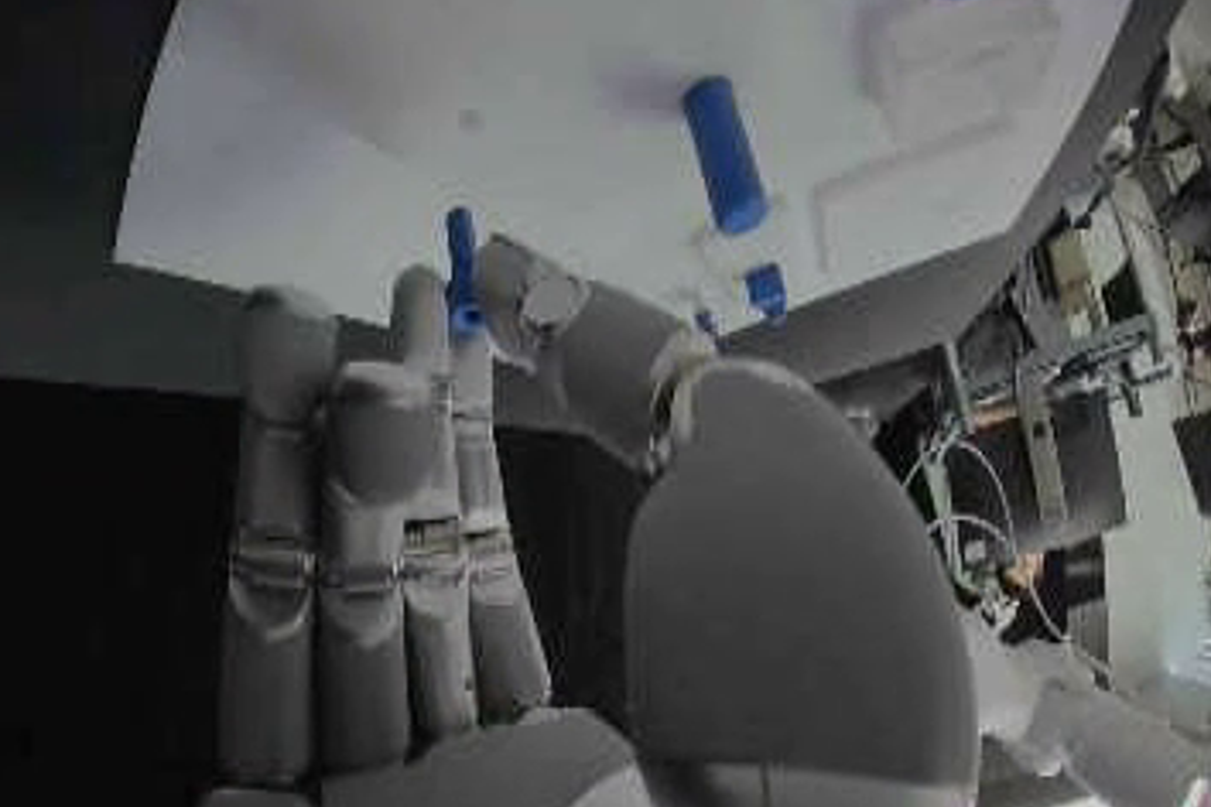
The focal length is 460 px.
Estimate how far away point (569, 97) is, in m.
0.13
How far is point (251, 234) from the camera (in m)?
0.15
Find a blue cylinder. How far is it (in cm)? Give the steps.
Position in the image: (723, 152)
Edge pixels: (701, 80), (746, 231)
Size in the image = sqrt((746 - 701)^2 + (231 - 80)^2) = 158 px
Real size ≈ 4.5 cm
Depth = focal length * real size / size in the image = 460 * 4.5 / 158 = 13.1 cm
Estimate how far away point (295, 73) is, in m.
0.10
